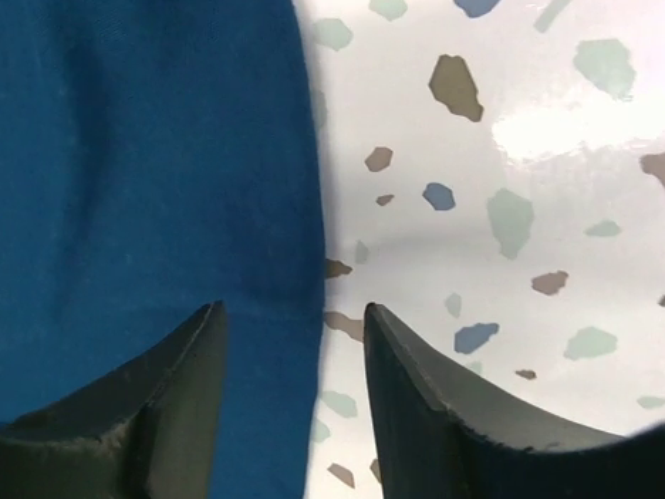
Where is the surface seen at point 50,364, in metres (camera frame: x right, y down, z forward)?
(-0.114, 0.046, 0.218)

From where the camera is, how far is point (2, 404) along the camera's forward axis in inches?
9.18

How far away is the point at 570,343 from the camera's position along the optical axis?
0.178 metres

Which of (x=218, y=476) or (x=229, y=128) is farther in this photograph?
(x=218, y=476)

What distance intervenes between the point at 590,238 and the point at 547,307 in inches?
0.99

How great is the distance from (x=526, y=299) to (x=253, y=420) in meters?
0.109

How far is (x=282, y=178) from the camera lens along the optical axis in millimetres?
170

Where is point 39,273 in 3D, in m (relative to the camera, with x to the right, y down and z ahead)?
(-0.109, 0.009, 0.200)

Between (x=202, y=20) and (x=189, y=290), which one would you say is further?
(x=189, y=290)

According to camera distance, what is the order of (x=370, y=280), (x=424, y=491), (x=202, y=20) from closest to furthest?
(x=424, y=491), (x=202, y=20), (x=370, y=280)

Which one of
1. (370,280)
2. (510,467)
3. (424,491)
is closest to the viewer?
(510,467)

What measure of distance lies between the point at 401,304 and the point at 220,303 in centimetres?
6.0

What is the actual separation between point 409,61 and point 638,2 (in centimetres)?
5.5

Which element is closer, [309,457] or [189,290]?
[189,290]

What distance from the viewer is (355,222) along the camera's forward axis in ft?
0.568

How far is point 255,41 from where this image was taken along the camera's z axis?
0.505ft

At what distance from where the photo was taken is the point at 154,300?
19.7 cm

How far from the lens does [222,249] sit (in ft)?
0.605

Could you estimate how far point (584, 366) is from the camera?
18.1cm

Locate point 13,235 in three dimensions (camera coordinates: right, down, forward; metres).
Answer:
(-0.115, -0.005, 0.194)

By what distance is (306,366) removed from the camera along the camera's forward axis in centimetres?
19.8

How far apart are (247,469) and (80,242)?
111 millimetres

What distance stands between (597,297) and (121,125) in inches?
6.07
